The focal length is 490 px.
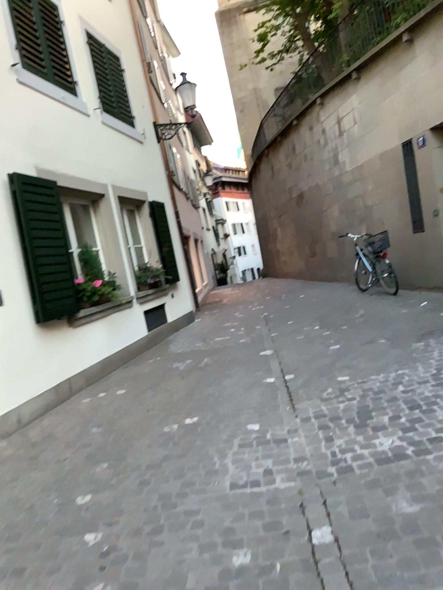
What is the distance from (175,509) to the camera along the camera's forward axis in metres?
2.62

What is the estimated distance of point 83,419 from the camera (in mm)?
4375

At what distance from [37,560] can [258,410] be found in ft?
6.72

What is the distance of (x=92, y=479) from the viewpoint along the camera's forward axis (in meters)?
3.15

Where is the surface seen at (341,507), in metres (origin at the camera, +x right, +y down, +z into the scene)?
(0.59, 1.06, 2.39)

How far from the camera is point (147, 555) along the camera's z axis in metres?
2.24

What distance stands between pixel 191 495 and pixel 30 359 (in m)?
2.65

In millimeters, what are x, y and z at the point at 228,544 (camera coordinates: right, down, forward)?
(37, 1167, 2242)

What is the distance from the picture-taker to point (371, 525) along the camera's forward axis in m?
2.19

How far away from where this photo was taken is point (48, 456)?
366cm

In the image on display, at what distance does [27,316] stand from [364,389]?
3.23 m

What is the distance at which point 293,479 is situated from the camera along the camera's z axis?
2.76 metres

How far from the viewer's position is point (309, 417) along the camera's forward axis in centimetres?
364

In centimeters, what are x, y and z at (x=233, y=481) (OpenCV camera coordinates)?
(7, 112, 285)

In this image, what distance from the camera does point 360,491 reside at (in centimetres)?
250
